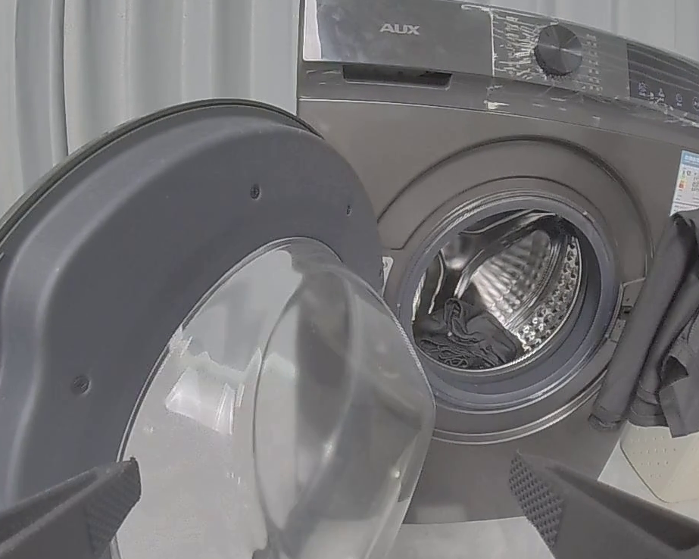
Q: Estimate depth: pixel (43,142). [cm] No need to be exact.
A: ~81cm
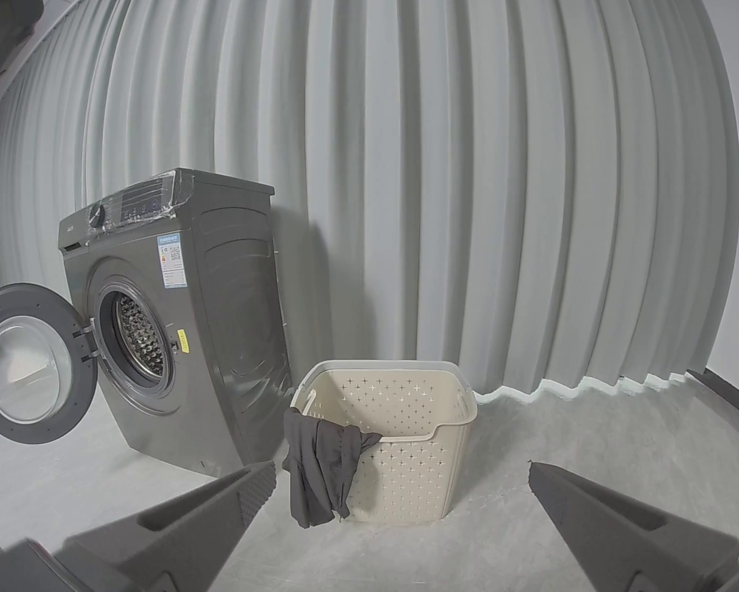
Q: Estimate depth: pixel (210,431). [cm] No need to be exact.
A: ~62cm
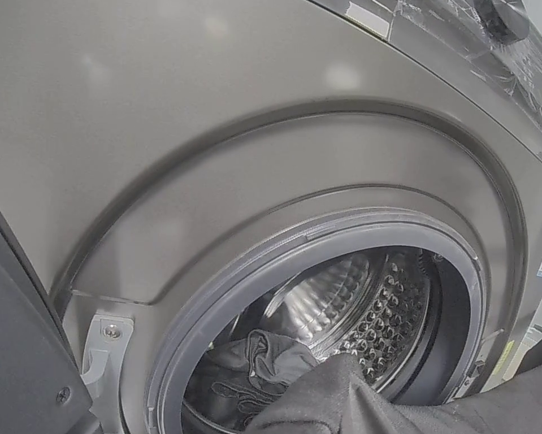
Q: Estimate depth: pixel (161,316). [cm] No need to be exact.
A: ~16cm
